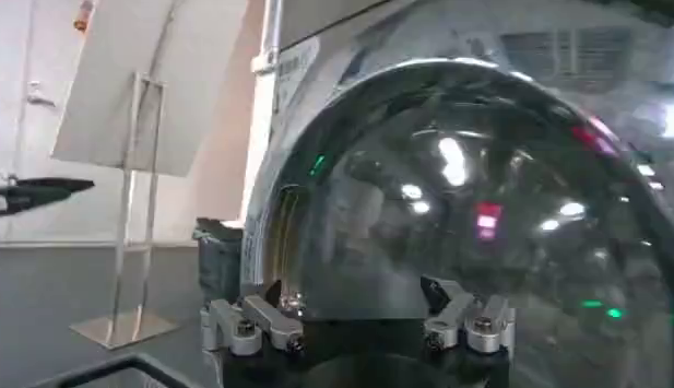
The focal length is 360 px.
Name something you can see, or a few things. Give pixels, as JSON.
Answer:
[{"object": "door glass", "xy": [475, 201]}]

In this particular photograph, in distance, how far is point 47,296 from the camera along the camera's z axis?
1.803 m

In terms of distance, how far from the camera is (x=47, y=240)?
9.502ft

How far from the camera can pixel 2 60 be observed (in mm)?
2708

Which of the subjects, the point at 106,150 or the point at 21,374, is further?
the point at 106,150

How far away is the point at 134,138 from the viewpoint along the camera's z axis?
4.972 ft

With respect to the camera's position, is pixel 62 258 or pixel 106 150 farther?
pixel 62 258

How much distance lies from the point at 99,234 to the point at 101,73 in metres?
2.267

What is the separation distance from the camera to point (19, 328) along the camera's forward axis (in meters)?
1.427

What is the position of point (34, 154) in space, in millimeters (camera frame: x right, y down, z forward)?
(-2383, -308, 2827)

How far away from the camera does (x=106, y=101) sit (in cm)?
143.6

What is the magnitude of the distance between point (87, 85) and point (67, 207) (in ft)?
6.997

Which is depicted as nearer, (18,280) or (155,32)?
(155,32)

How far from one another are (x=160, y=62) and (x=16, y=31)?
2160 millimetres

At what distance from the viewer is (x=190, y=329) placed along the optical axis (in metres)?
1.641

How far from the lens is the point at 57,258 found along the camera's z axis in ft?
8.409

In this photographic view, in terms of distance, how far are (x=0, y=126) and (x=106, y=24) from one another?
7.004 ft

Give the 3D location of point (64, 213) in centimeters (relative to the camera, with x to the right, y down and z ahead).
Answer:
(-225.6, 16.4, 296.8)
